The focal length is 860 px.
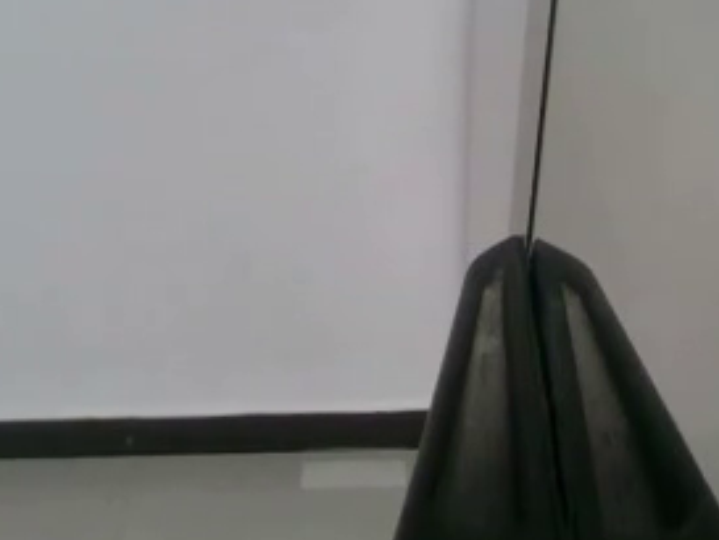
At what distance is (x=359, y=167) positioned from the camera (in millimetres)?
659

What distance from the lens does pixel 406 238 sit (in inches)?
27.75

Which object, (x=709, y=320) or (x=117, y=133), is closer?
(x=709, y=320)

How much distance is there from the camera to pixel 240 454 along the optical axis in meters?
0.900

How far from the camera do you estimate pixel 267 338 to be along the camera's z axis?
31.16 inches

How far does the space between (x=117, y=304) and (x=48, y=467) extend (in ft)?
0.804

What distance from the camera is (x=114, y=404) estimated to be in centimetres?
85.6

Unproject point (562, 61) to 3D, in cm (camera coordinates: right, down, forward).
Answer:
(7.5, -7.7, 31.4)

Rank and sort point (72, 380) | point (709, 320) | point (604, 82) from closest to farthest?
point (604, 82) < point (709, 320) < point (72, 380)

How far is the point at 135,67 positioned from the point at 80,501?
1.533ft

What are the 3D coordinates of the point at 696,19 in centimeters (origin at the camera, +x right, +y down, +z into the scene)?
(12.2, -9.0, 30.1)

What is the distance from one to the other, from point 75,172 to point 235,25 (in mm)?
180

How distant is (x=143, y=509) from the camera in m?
0.866

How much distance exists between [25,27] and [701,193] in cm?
45.7

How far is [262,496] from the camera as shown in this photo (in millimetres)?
867

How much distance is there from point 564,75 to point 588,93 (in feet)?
0.042

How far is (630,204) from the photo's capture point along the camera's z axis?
14.05 inches

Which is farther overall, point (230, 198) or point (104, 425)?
point (104, 425)

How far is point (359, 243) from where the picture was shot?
711mm

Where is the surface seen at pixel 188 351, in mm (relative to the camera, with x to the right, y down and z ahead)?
(-153, 76, 805)

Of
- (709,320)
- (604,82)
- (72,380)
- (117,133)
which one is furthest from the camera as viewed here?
(72,380)

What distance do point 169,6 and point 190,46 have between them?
29 millimetres

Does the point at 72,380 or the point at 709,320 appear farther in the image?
the point at 72,380
